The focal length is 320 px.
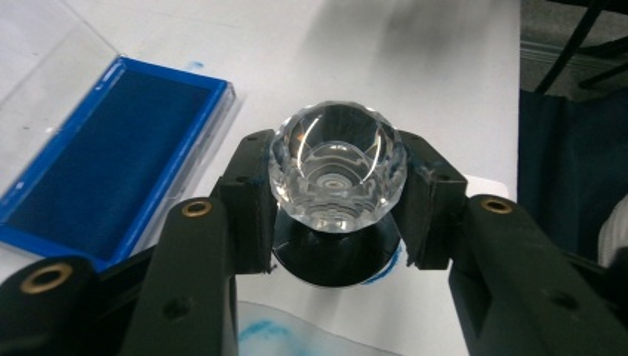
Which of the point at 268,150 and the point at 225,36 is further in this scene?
the point at 225,36

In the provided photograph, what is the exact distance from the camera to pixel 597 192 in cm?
22.7

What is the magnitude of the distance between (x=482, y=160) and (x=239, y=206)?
0.167m

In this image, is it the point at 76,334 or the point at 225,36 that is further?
the point at 225,36

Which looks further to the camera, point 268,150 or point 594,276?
point 268,150

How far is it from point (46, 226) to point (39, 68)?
145 mm

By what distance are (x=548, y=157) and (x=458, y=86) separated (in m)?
0.095

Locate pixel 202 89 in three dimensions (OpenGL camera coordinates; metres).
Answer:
(-0.073, 0.057, -0.207)

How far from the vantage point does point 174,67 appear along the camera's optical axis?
23.6cm

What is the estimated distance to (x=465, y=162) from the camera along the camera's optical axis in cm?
19.4

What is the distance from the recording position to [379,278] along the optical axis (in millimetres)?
165

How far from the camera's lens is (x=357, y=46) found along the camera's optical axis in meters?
0.241

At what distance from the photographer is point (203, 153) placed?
0.200 metres

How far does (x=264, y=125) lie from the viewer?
211 millimetres

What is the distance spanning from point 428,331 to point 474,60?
18.8 centimetres

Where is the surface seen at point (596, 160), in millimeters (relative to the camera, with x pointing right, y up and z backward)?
(208, 13, -235)

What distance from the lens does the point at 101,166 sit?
7.20 inches
